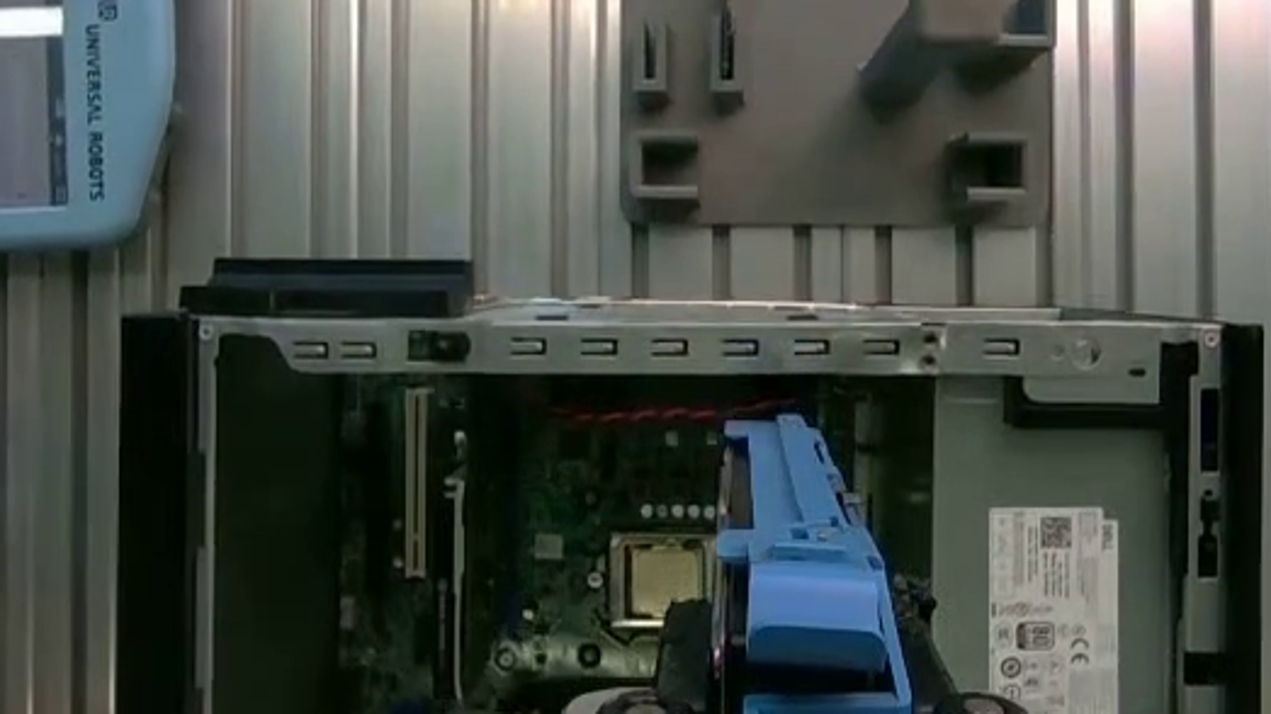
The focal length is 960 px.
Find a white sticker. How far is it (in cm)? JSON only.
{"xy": [1053, 554], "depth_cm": 31.3}
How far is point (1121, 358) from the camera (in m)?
0.30
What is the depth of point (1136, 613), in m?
0.31
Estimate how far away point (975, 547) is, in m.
0.31
